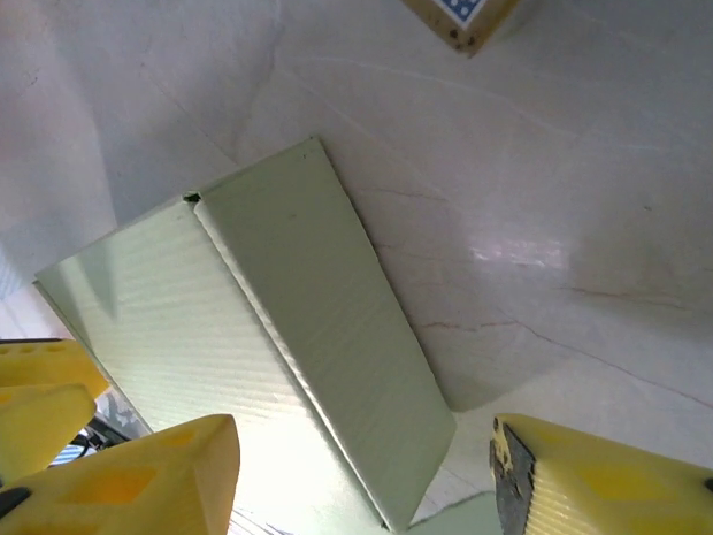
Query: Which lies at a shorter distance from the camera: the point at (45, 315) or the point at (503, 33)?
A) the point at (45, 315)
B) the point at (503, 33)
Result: B) the point at (503, 33)
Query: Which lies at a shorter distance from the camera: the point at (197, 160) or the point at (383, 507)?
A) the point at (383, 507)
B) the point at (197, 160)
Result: A) the point at (383, 507)
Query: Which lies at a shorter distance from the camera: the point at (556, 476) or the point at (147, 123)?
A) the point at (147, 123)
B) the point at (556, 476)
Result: B) the point at (556, 476)
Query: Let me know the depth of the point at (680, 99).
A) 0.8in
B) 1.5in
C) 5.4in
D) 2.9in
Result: D) 2.9in
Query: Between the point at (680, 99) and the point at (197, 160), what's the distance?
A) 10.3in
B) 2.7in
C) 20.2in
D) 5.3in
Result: D) 5.3in
